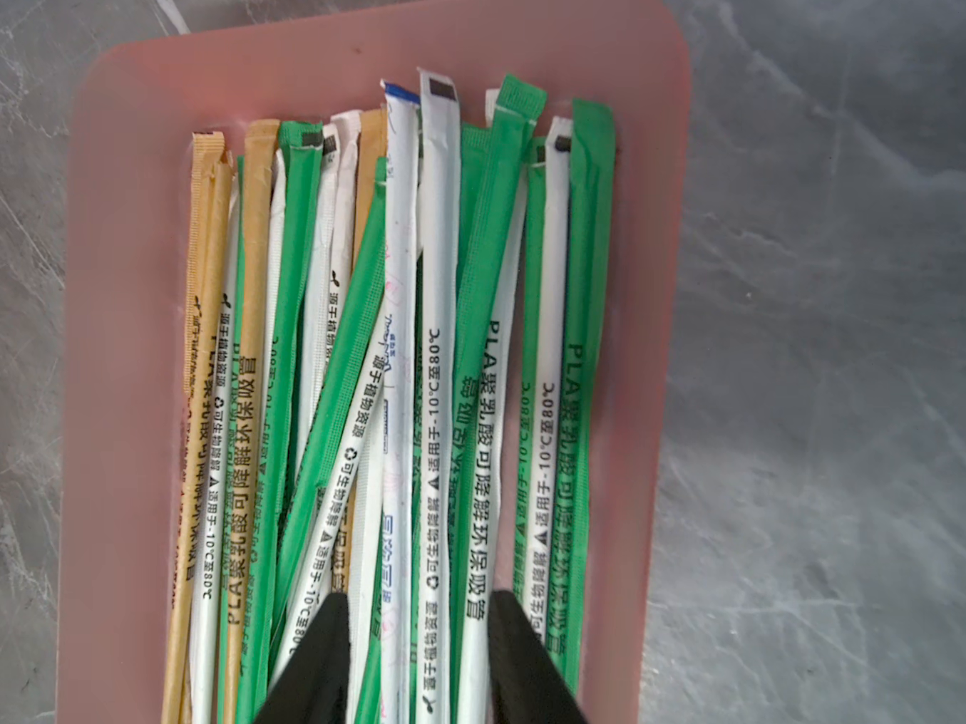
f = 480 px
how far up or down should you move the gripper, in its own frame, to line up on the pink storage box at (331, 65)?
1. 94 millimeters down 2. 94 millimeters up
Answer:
2
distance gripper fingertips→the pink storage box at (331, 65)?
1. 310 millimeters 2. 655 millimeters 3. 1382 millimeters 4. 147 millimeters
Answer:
4
